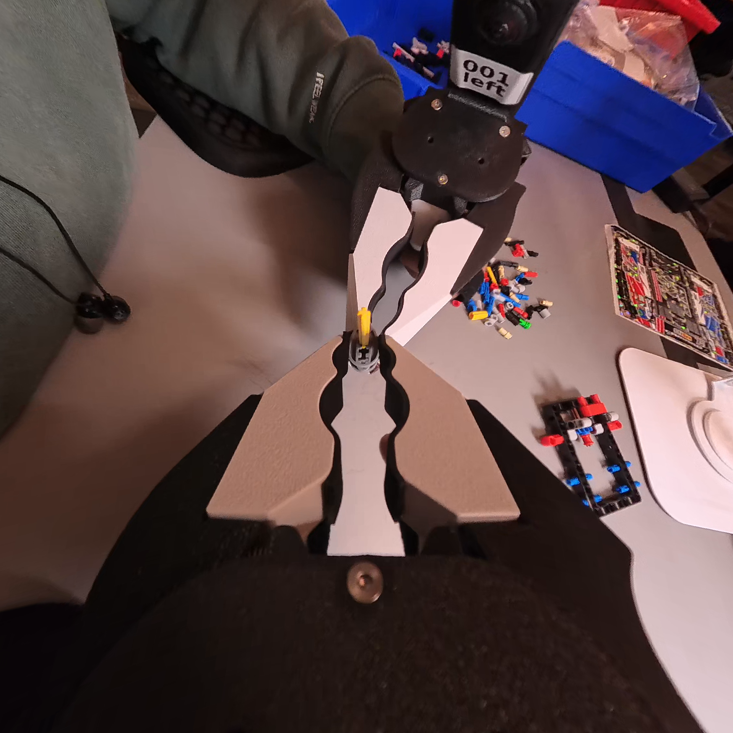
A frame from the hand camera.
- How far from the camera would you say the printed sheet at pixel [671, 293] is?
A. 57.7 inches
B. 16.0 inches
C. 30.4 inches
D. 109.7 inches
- B
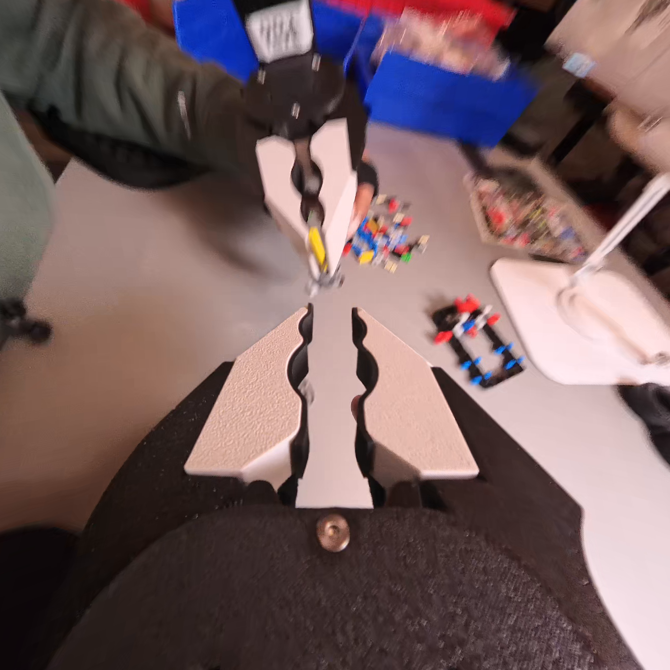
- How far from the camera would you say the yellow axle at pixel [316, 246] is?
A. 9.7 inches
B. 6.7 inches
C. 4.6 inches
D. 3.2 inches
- B
